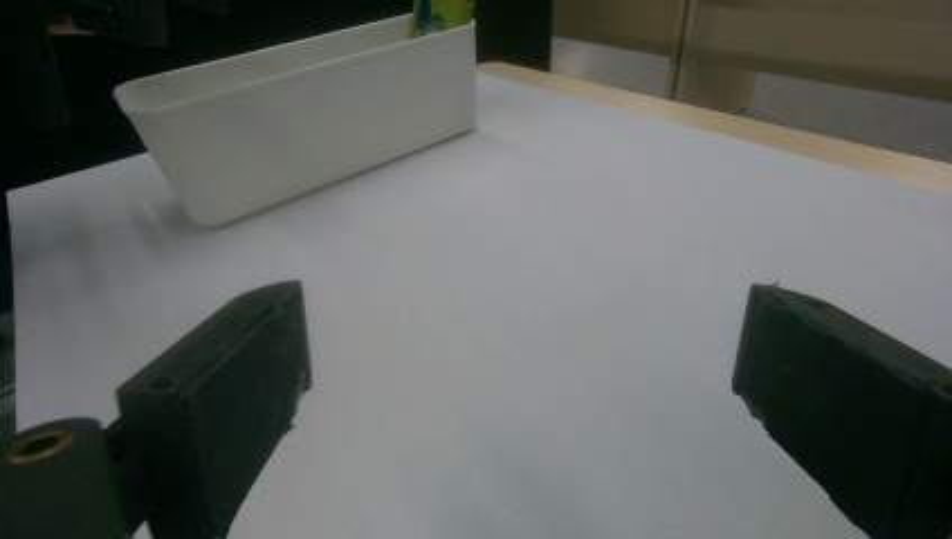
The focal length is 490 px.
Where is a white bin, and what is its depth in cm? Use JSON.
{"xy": [266, 122], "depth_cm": 34.7}
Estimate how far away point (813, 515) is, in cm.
17.1
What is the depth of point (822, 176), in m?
0.348
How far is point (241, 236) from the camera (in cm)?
35.7
